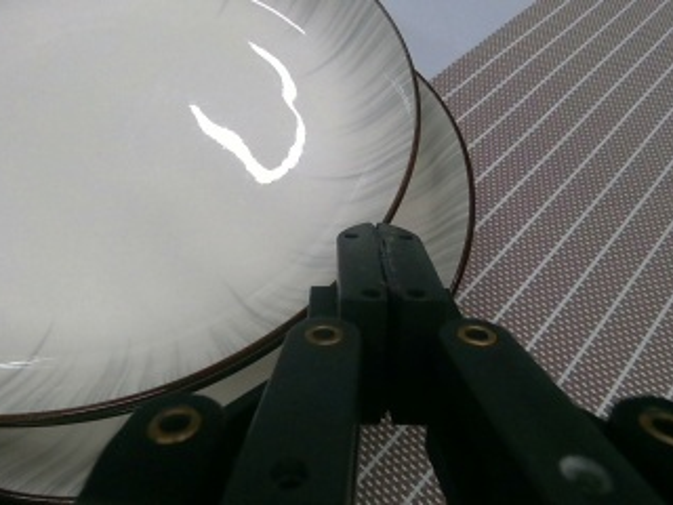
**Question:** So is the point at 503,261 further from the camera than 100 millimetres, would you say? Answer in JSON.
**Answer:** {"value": true}

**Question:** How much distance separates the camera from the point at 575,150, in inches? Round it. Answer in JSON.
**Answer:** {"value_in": 7}

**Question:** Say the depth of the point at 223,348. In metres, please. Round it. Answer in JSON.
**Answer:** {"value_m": 0.12}

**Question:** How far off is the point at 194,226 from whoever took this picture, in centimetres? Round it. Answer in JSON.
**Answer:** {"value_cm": 15}

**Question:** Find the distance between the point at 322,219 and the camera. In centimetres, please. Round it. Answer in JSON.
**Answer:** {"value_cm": 15}

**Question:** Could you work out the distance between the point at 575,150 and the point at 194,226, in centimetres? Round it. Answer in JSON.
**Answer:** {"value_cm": 15}

